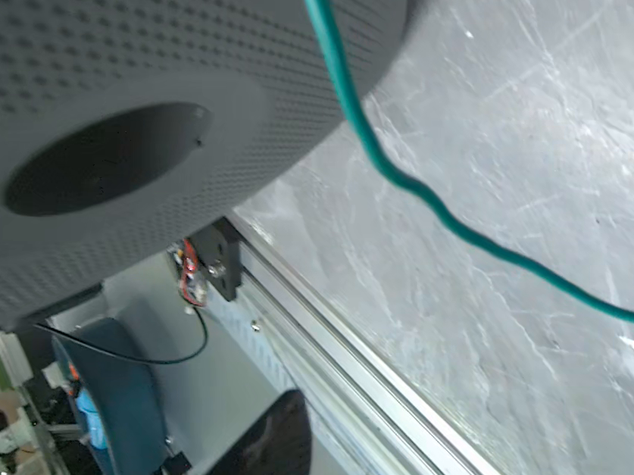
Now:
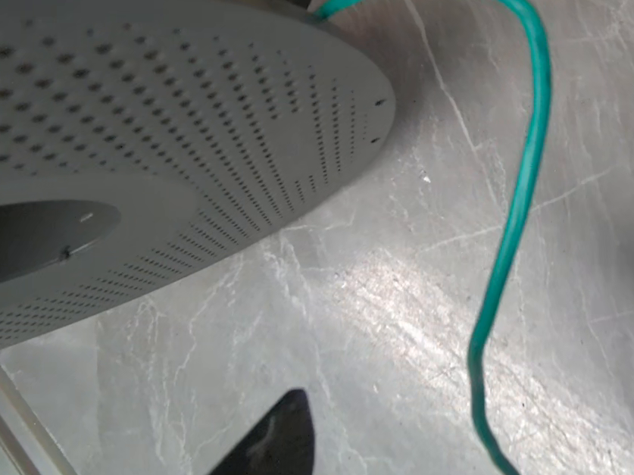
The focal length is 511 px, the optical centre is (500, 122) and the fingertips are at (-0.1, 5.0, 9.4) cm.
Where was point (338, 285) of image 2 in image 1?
[431, 144]
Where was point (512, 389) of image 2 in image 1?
[585, 209]
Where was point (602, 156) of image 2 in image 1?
out of view
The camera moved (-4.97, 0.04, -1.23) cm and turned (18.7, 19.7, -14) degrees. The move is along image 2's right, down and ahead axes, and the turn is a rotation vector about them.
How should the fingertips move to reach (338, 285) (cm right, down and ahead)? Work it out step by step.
In image 1: (431, 144)
Lens distortion: small
Corrected for the turn = (431, 144) rotated by (-18.7, -19.7, 14) degrees = (196, 288)
Disparity in x = 196 - 338 = -142 px
Pixels from centre = 196 - 500 = -304 px
Depth = (focal length * move right - pixels from centre * move ahead) / disparity = (511 * (-4.97) - (-304) * (-1.23)) / (-142) = (-2539.67 - 373.92) / (-142) = -2913.59 / (-142) = 20.5 cm
Right of the camera ~ -6.5 cm
Down from the camera ~ 6.1 cm
Offset = (right, down, depth) - fingertips = (-6.5, 6.1, 20.5) - (-0.1, 5.0, 9.4) = (-6.4, 1.1, 11.1) cm
Between the fingers? no
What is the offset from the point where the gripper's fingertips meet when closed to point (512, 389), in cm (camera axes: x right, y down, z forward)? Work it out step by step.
In image 1: (585, 209)
Lens distortion: small
Corrected for the turn = (585, 209) rotated by (-18.7, -19.7, 14) degrees = (357, 398)
Disparity in x = 357 - 512 = -155 px
Pixels from centre = 357 - 500 = -143 px
Depth = (focal length * move right - pixels from centre * move ahead) / disparity = (511 * (-4.97) - (-143) * (-1.23)) / (-155) = (-2539.67 - 175.89) / (-155) = -2715.56 / (-155) = 17.5 cm
Right of the camera ~ 0.4 cm
Down from the camera ~ 8.6 cm
Offset = (right, down, depth) - fingertips = (0.4, 8.6, 17.5) - (-0.1, 5.0, 9.4) = (0.5, 3.6, 8.1) cm
Between the fingers? no
